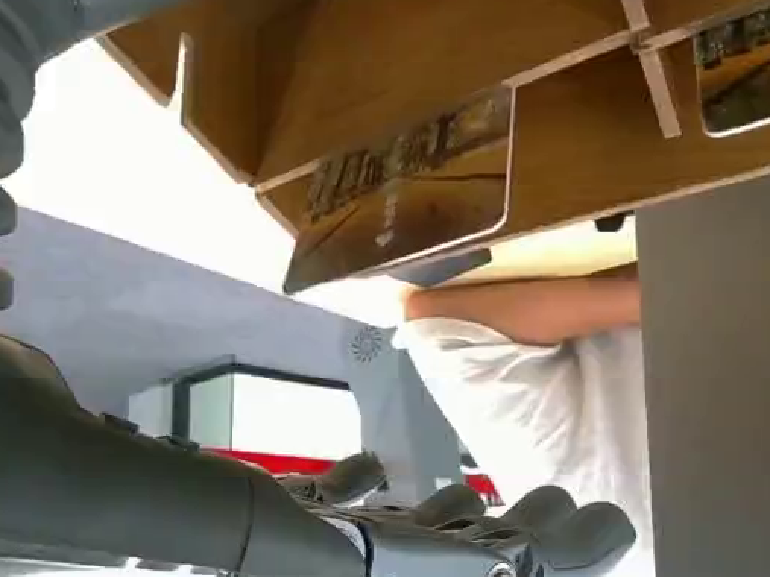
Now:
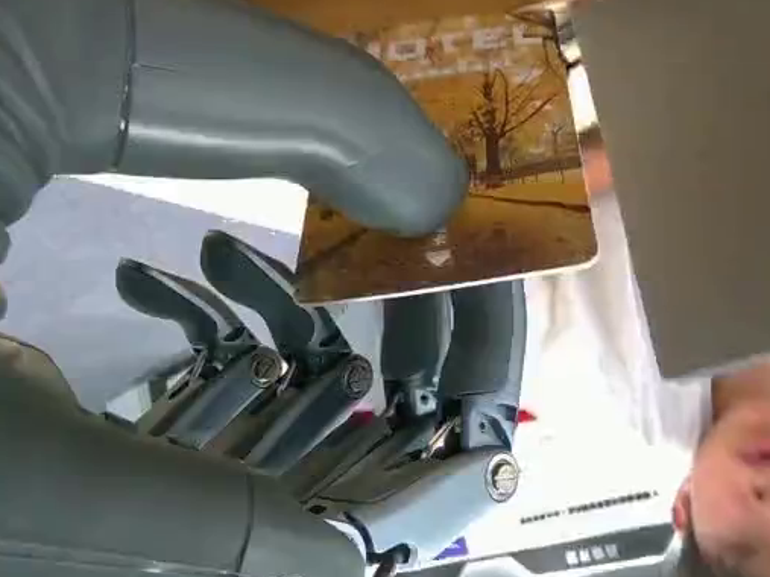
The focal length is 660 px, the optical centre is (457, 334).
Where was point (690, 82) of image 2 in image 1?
[745, 287]
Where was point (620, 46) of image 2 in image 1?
[679, 228]
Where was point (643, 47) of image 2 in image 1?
[702, 236]
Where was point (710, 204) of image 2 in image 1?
[744, 428]
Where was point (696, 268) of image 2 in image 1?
[718, 496]
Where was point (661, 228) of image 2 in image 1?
[688, 440]
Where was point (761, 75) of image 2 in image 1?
out of view
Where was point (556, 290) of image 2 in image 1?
[579, 420]
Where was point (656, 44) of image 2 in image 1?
[716, 236]
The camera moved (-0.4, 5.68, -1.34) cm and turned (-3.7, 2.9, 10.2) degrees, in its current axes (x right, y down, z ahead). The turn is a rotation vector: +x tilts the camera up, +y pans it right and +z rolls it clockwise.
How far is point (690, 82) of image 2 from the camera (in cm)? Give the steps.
In image 1: (745, 287)
Lens distortion: small
With the camera's turn undone = (745, 287) rotated by (3.7, -2.9, -10.2) degrees = (692, 199)
Parallax in y = 199 - 82 = 117 px
Pixels from centre = 199 - 334 = -135 px
Depth = (focal length × move down - pixels from centre × move ahead) / parallax = (660 × 5.68 - (-135) × (-1.34)) / 117 = (3748.8 - 180.9) / 117 = 3567.9 / 117 = 30.5 cm
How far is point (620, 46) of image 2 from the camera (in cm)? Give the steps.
In image 1: (679, 228)
Lens distortion: small
With the camera's turn undone = (679, 228) rotated by (3.7, -2.9, -10.2) degrees = (620, 151)
Parallax in y = 151 - 46 = 105 px
Pixels from centre = 151 - 334 = -183 px
Depth = (focal length × move down - pixels from centre × move ahead) / parallax = (660 × 5.68 - (-183) × (-1.34)) / 105 = (3748.8 - 245.22) / 105 = 3503.58 / 105 = 33.4 cm
